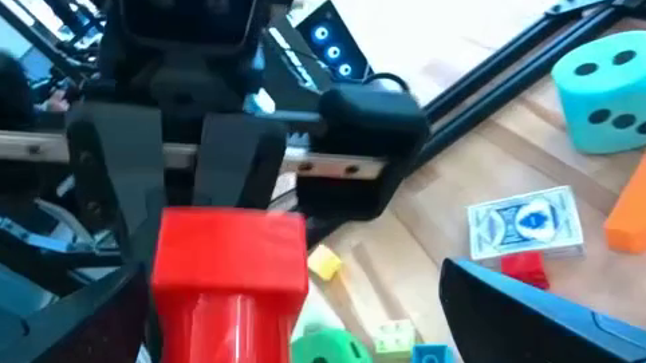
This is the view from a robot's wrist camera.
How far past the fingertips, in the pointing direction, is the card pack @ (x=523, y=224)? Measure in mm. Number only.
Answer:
287
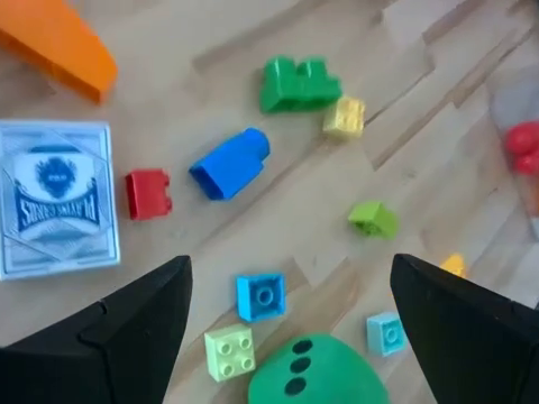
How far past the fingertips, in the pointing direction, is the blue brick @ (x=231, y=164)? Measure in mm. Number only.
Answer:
158
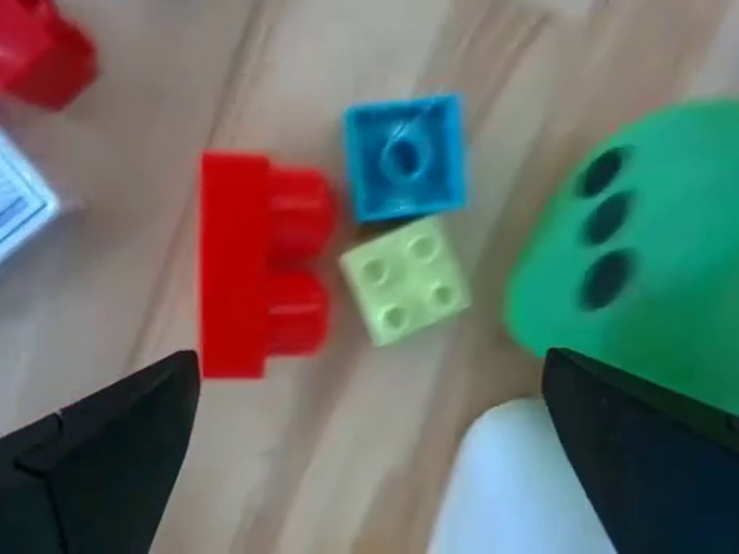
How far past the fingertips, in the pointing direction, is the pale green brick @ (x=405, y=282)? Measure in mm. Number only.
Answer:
44
